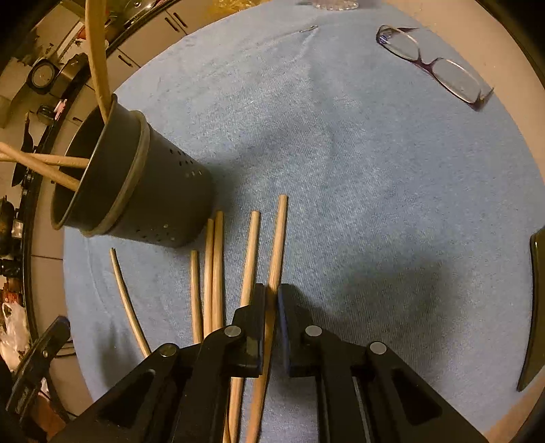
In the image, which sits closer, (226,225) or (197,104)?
(226,225)

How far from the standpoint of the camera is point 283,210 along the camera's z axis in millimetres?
134

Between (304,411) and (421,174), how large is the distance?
0.593 feet

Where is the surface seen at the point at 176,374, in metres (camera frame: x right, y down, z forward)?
(-0.033, 0.050, 0.058)

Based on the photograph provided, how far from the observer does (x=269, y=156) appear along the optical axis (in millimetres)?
144

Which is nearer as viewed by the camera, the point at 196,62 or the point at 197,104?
the point at 197,104

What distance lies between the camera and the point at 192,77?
0.649ft

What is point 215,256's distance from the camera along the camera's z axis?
139mm

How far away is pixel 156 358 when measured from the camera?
5.9 cm

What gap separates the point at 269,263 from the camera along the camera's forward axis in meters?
0.131

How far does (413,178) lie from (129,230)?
17.9cm

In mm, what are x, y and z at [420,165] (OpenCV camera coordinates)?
(104, -48, 110)

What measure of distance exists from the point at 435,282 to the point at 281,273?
101mm

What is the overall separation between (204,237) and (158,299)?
0.071m

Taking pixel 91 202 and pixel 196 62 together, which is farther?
pixel 196 62

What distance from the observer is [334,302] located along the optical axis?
0.379 feet

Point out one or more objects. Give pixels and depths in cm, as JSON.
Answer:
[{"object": "holder", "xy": [153, 198], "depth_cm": 9.9}]

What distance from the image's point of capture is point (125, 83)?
0.289 meters
